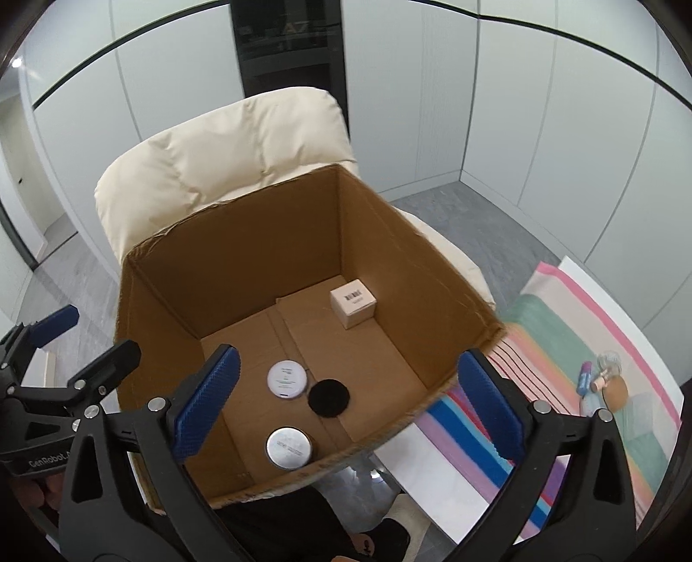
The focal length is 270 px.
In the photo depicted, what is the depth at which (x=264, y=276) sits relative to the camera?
1.256 feet

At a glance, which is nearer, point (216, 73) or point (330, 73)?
point (216, 73)

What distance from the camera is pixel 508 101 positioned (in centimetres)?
89.4

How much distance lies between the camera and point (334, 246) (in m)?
0.415

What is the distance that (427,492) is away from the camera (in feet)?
0.703

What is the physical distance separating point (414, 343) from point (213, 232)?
0.935ft

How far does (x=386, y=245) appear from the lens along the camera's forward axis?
0.984 feet

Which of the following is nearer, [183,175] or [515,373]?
[515,373]

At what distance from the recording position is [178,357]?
11.36 inches

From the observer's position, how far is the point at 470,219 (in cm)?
122.4

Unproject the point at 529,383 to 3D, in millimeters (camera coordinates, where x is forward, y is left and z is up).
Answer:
(283, -254, -155)

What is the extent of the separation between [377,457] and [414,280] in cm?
21.0

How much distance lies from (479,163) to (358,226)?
4.254 ft

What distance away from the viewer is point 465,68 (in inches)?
36.12

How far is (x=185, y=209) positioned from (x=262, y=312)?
0.239 meters

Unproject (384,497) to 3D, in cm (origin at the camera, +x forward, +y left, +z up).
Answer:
(52.3, -10.2, -61.2)

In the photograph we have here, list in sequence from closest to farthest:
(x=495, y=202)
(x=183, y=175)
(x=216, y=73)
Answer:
(x=183, y=175)
(x=216, y=73)
(x=495, y=202)

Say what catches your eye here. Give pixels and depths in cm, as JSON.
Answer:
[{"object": "floor", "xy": [454, 212], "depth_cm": 126.0}, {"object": "striped cloth", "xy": [562, 346], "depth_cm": 30.7}, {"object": "cream padded armchair", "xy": [216, 147], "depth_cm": 40.4}, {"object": "silver-lidded jar", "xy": [289, 448], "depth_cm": 24.3}, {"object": "white-lidded jar", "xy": [286, 379], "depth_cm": 33.7}, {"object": "small white carton", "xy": [353, 303], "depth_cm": 38.3}]
